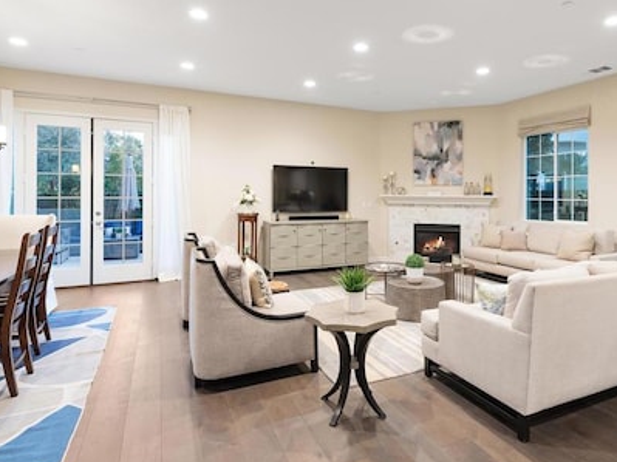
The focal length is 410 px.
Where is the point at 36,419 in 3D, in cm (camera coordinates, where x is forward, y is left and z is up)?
(275, 159, -110)

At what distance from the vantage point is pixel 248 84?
19.5ft

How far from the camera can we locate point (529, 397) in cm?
219

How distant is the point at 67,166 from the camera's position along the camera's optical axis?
6029 millimetres

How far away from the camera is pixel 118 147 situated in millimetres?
6204

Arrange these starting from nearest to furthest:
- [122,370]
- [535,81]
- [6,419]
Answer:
[6,419]
[122,370]
[535,81]

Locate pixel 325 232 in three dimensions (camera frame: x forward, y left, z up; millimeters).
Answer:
(6985, -328, 9)

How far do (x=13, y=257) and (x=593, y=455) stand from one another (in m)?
4.56

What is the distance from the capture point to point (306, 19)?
143 inches

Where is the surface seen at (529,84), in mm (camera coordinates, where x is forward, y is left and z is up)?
(5429, -3229, 2147)

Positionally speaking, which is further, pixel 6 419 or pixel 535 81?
pixel 535 81

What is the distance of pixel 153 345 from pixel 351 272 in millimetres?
2208

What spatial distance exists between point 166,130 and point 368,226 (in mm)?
3821

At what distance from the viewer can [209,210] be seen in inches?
264

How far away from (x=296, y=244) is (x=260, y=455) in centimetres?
465

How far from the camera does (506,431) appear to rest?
2.34 meters

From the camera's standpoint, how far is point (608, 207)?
202 inches

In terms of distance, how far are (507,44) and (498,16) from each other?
2.52 ft

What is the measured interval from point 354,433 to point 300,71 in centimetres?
434

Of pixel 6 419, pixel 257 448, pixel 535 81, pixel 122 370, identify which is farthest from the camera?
pixel 535 81

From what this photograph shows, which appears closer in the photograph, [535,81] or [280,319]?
[280,319]

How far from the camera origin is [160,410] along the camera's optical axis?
9.16 ft

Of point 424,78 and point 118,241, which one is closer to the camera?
point 424,78
